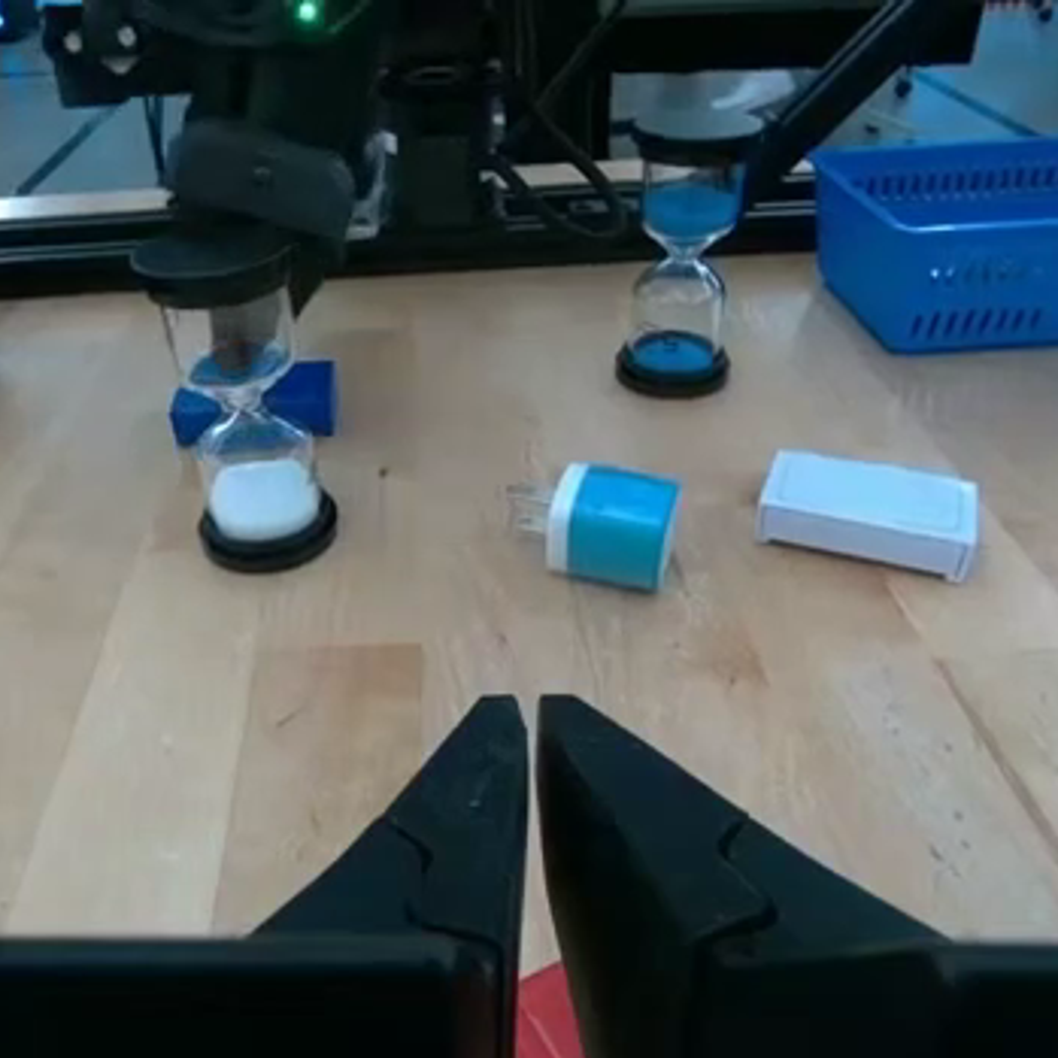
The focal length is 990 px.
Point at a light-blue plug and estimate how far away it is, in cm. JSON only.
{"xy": [613, 522], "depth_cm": 28.2}
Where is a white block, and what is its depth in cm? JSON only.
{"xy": [868, 507], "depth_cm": 29.5}
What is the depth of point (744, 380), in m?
0.398
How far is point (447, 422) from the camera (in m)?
0.382
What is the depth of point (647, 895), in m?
0.068
